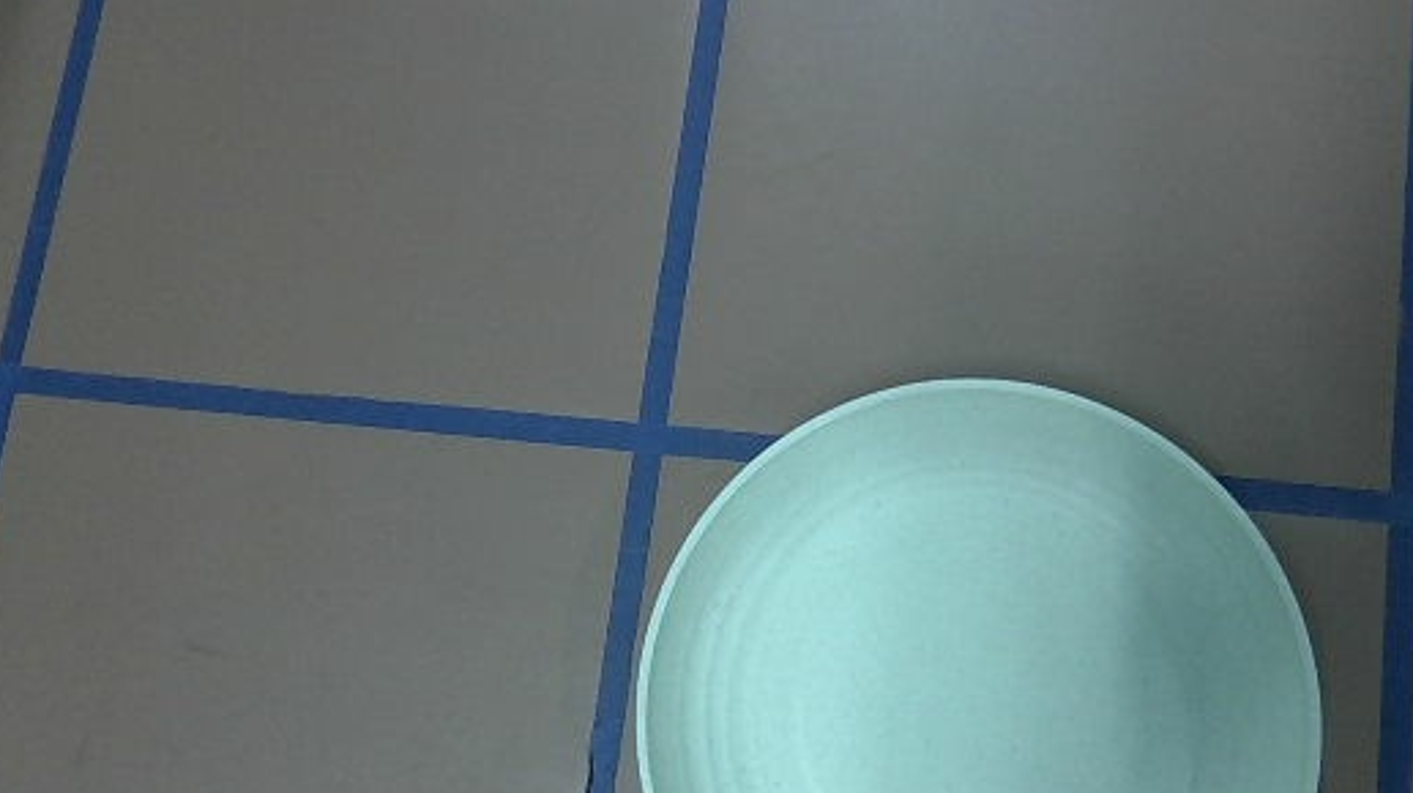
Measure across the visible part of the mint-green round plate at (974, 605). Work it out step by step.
True span ≈ 19.9 cm
Edge pixels: (640, 683), (1315, 679)
Span in pixels = √((1315 - 640)² + (683 - 679)²) = 675 px
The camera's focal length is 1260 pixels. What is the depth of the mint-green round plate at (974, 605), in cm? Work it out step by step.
Depth = focal length × true span / span in pixels = 1260 × 19.9 / 675 = 37.1 cm
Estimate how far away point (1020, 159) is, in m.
0.42
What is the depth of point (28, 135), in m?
0.47
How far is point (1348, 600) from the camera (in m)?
0.39
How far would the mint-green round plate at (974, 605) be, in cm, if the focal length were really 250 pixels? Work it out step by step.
Depth = focal length × true span / span in pixels = 250 × 19.9 / 675 = 7.4 cm
